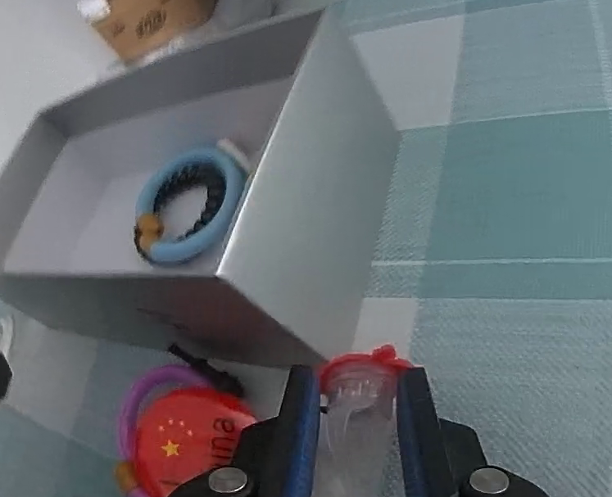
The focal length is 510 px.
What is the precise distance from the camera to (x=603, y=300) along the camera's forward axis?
0.119m

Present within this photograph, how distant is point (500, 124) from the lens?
0.167 m

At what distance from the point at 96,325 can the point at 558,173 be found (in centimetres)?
17.6

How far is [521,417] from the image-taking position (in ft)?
0.377

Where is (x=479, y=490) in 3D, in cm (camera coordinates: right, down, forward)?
(2.7, 3.9, 7.2)

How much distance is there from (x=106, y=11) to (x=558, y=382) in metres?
1.207

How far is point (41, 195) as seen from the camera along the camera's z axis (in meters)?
0.239

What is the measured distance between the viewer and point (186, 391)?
5.84 inches

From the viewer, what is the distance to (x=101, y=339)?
8.29 inches

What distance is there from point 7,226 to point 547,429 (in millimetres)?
245

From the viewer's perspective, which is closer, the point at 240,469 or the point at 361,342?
the point at 240,469

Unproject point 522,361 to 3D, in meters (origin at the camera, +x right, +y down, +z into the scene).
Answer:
(0.057, 0.030, 0.122)

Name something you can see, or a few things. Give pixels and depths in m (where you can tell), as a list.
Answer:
- purple ring (130, 408)
- clear packet (355, 445)
- red flag badge (183, 445): 0.141 m
- teal plaid cloth (593, 207): 0.133 m

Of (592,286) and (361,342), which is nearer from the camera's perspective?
(592,286)

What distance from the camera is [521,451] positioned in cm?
11.0

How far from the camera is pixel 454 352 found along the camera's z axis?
13.4cm

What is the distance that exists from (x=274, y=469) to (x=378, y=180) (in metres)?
0.108

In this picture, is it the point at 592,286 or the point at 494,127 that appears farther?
the point at 494,127
